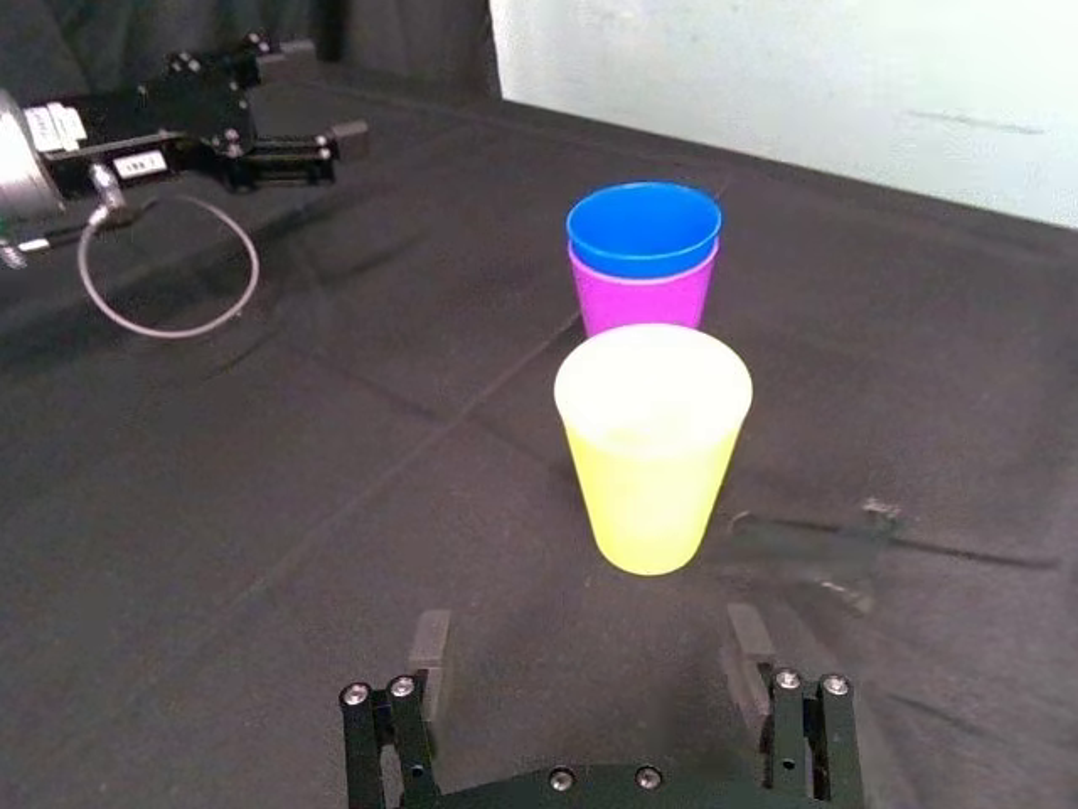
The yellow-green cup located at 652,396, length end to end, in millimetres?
91 mm
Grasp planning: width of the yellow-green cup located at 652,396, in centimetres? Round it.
6 cm
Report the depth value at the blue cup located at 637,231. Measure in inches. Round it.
12 in
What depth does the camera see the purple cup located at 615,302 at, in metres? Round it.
0.27 m
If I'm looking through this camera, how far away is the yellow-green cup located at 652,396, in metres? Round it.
0.25 m
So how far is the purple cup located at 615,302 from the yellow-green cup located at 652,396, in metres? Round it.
0.05 m
